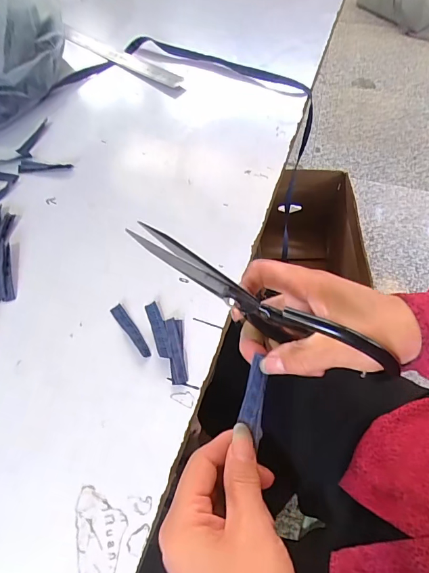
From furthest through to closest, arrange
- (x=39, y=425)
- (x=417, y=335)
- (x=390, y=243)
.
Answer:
(x=390, y=243) → (x=39, y=425) → (x=417, y=335)

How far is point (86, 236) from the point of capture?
38.2cm

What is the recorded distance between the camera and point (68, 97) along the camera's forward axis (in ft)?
1.626

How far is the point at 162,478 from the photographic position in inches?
10.78

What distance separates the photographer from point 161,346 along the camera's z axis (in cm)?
31.9

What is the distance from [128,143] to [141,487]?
36.5 cm

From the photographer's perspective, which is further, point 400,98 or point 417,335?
point 400,98

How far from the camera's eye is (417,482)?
1.208 feet

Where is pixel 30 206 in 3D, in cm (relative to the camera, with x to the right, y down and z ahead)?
(-19.0, -8.3, 39.6)

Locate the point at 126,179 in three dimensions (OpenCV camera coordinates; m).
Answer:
(-0.097, -0.119, 0.424)

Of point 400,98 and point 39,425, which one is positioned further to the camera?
point 400,98

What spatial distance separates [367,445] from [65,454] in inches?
13.80

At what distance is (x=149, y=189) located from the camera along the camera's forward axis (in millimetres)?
415

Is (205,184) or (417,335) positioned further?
(205,184)

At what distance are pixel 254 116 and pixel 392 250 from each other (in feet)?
3.325

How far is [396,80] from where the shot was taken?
67.65 inches

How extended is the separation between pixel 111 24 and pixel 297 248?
82.9 cm

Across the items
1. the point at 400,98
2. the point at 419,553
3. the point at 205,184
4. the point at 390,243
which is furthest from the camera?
the point at 400,98

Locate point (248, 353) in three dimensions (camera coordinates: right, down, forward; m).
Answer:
(0.025, 0.049, 0.278)

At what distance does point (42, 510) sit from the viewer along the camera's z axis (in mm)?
264

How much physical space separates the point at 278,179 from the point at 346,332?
246 mm

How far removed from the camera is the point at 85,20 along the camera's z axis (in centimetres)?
73.5

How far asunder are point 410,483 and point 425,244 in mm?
1142
